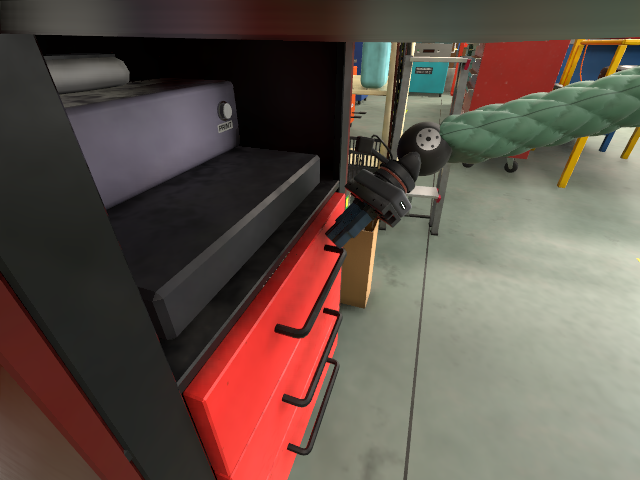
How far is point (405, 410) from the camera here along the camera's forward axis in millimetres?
818

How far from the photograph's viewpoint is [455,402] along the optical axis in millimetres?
837

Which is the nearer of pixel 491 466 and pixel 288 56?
pixel 288 56

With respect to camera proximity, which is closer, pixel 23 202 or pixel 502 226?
pixel 23 202

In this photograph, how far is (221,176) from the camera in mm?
489

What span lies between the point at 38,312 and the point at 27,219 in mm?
44

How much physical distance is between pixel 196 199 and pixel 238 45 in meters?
0.390

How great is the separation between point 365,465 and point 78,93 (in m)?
0.884

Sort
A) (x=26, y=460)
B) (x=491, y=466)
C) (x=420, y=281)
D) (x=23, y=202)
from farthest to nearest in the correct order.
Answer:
(x=420, y=281) > (x=491, y=466) > (x=26, y=460) > (x=23, y=202)

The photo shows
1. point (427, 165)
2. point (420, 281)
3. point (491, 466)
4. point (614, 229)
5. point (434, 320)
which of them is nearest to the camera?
point (427, 165)

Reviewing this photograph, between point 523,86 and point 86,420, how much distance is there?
2599 millimetres

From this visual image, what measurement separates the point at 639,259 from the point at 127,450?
1979 mm

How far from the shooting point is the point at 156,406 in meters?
0.234

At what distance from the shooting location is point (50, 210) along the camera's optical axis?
142mm

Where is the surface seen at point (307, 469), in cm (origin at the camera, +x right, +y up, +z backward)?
(-2.8, -52.2, -70.4)

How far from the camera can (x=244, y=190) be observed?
0.443 meters

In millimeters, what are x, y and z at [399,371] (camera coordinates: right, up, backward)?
(235, -389, -916)

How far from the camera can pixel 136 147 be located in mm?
404

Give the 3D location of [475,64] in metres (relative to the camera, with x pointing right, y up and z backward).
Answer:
(1.178, 1.329, -2.341)

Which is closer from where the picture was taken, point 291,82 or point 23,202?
point 23,202

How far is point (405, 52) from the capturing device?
54.65 inches

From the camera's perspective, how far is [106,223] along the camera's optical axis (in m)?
0.169

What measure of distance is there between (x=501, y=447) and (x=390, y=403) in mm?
269
